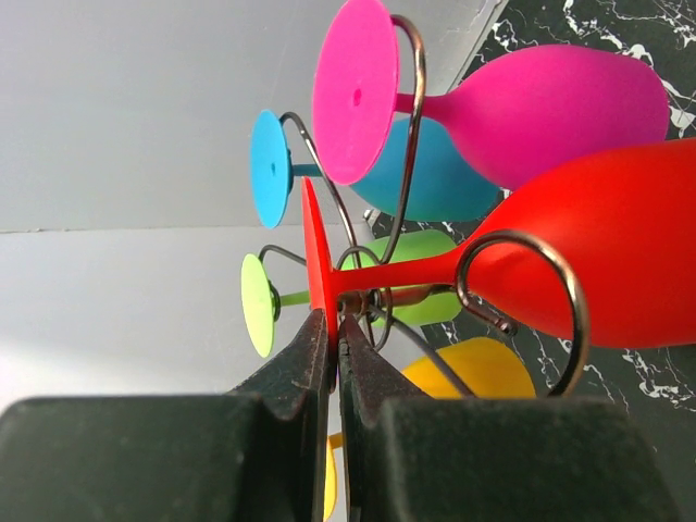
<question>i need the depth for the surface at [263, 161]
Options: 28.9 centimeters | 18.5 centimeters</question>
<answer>28.9 centimeters</answer>
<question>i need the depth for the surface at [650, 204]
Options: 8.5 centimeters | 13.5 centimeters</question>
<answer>13.5 centimeters</answer>
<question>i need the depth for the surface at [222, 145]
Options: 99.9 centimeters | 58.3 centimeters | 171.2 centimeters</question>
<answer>58.3 centimeters</answer>
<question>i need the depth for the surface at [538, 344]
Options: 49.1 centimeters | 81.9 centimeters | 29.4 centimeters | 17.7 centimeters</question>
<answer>49.1 centimeters</answer>
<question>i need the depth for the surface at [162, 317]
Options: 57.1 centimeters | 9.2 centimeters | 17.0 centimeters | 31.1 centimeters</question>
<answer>57.1 centimeters</answer>
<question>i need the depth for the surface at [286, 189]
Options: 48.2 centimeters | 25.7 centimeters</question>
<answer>25.7 centimeters</answer>
